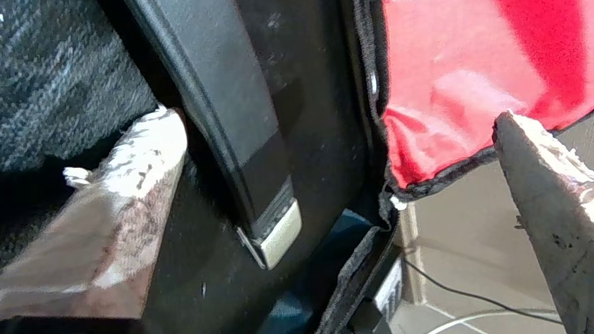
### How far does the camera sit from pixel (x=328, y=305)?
0.220 m

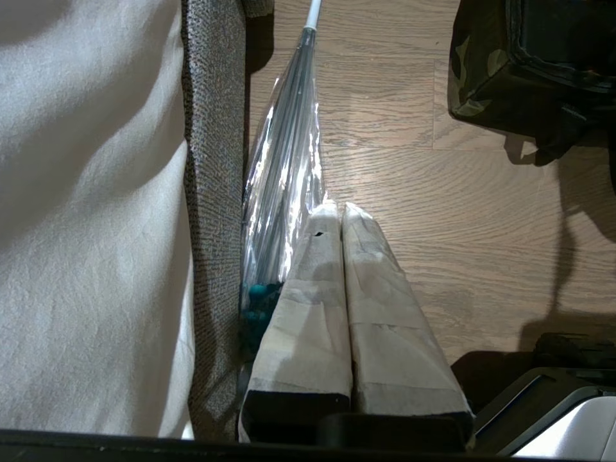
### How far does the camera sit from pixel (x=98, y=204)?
0.167 m

